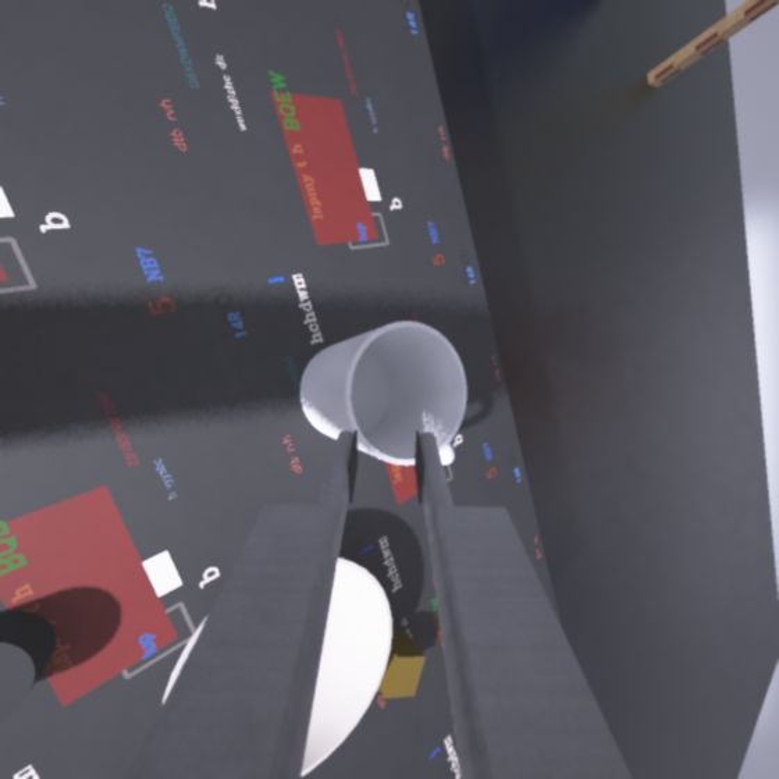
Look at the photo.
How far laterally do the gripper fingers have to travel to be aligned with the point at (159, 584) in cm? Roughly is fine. Roughly 16 cm left.
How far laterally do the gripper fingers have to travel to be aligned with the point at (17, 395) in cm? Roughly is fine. Roughly 22 cm left.
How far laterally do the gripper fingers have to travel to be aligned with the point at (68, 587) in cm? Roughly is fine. Roughly 20 cm left.
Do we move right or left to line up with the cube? I'd say right.
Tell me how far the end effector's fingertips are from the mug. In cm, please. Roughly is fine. Around 17 cm to the mug.
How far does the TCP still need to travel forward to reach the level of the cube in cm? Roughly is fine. Looks like 5 cm.
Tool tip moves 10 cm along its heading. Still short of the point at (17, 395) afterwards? No.
